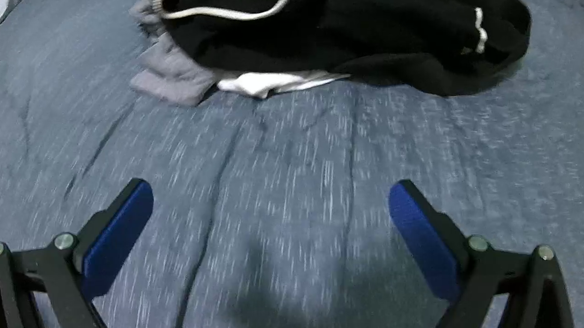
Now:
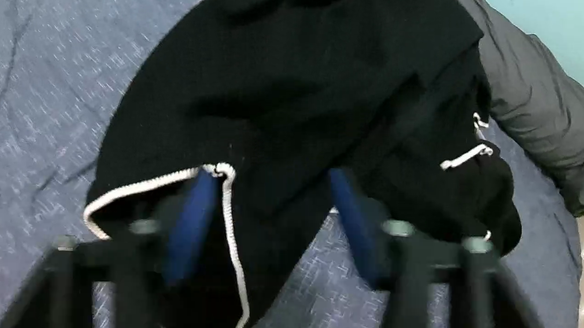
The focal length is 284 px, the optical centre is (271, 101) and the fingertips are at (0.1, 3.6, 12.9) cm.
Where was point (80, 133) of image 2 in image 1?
[85, 138]
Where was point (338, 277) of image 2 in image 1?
[339, 137]
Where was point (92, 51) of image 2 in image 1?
[76, 88]
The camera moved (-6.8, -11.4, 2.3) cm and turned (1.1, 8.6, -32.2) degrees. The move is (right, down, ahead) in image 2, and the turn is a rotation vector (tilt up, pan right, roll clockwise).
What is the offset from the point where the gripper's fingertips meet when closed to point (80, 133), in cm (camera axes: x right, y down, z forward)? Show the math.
Same point in image 1: (85, 138)
Lens distortion: too large to triangulate
Depth ≈ 21.8 cm
Right of the camera ≈ -17.6 cm
Down from the camera ≈ 3.0 cm
From the fingertips = (right, down, depth) - fingertips = (-17.6, 3.0, 21.8) - (0.1, 3.6, 12.9) = (-17.7, -0.6, 8.9) cm
Is that point where the fingertips would close? no
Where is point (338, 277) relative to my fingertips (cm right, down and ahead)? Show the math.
Same point in image 1: (339, 137)
Lens distortion: too large to triangulate
Depth ≈ 23.2 cm
Right of the camera ≈ 6.5 cm
Down from the camera ≈ 17.1 cm
From the fingertips = (right, down, depth) - fingertips = (6.5, 17.1, 23.2) - (0.1, 3.6, 12.9) = (6.4, 13.5, 10.3) cm
Is that point where the fingertips would close? no
